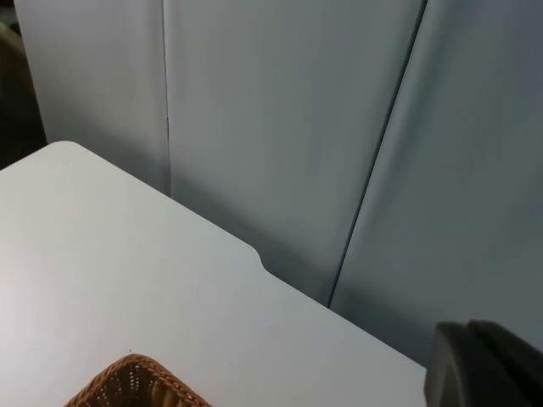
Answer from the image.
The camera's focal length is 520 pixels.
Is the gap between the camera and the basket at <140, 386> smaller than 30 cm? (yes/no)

No

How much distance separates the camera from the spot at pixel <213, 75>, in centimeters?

Its depth is about 80.2 cm.

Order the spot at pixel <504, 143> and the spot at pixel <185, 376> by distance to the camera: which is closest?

The nearer one is the spot at pixel <504, 143>.

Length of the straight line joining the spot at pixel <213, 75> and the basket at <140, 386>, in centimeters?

It comes to 46.6 cm.

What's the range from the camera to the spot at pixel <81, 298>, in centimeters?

Roughly 79.4 cm.

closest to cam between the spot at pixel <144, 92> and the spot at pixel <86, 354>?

The spot at pixel <86, 354> is in front.

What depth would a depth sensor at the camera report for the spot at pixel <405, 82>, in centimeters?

It's 60.4 cm away.

